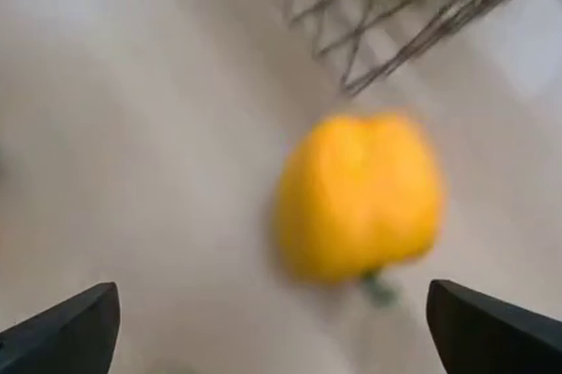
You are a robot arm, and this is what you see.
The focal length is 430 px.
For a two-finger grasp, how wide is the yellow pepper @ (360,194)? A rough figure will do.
3in
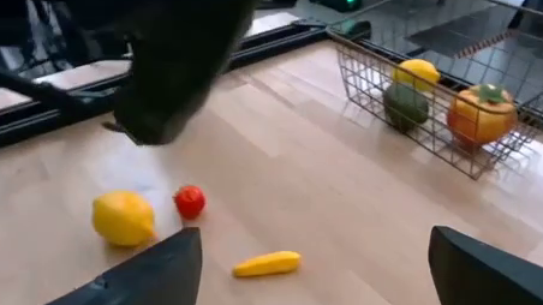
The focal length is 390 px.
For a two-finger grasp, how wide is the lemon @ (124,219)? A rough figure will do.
2in
